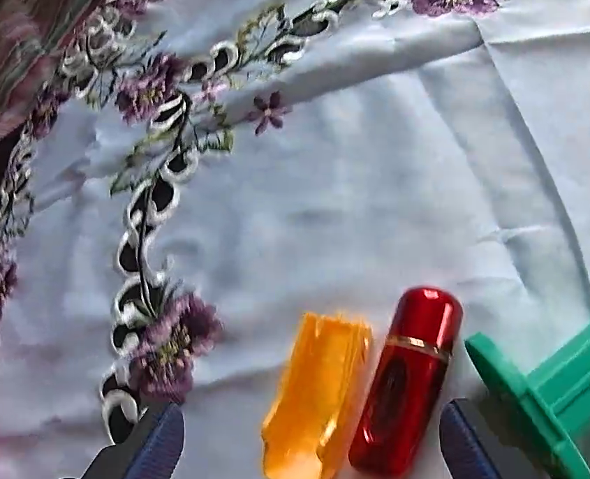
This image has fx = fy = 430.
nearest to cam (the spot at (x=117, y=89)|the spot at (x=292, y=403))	the spot at (x=292, y=403)
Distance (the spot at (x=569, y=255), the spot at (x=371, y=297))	88mm
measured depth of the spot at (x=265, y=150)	236mm
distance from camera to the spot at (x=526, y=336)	147mm
